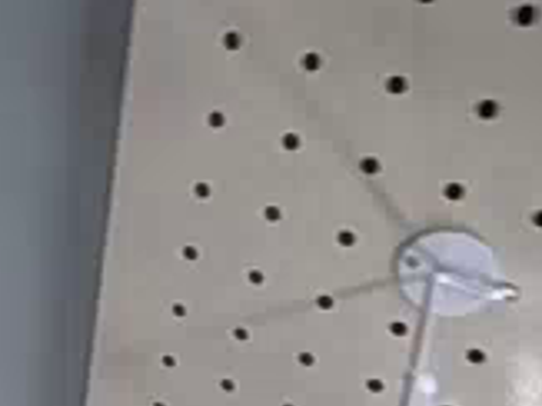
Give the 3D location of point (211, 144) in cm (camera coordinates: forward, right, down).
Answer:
(27.6, -2.3, -2.2)

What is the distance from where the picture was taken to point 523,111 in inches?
9.53

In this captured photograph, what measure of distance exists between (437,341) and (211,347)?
0.307ft

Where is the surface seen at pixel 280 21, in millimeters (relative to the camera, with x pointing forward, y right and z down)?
(252, 2, -60)

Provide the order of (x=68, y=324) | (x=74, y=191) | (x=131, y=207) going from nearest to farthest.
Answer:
(x=131, y=207) → (x=74, y=191) → (x=68, y=324)

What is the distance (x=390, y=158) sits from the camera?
259mm

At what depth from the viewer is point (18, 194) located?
35.9 centimetres

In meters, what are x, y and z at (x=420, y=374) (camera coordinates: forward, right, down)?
(0.282, 0.056, 0.066)

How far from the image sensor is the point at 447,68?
244mm

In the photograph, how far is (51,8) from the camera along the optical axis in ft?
1.03

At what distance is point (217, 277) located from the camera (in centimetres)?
29.7

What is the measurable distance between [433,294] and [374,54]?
0.09m

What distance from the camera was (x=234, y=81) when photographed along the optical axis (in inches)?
10.43

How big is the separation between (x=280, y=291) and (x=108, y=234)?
0.256ft

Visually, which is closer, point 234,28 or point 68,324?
point 234,28

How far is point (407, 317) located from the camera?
0.28 metres

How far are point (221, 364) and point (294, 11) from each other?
150 millimetres

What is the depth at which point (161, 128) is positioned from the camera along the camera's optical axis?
0.28 metres

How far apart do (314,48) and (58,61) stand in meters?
0.13

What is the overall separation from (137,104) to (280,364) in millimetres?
122

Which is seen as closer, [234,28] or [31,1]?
[234,28]

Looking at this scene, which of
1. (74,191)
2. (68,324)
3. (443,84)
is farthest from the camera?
(68,324)

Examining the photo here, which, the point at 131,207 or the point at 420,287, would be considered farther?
the point at 131,207
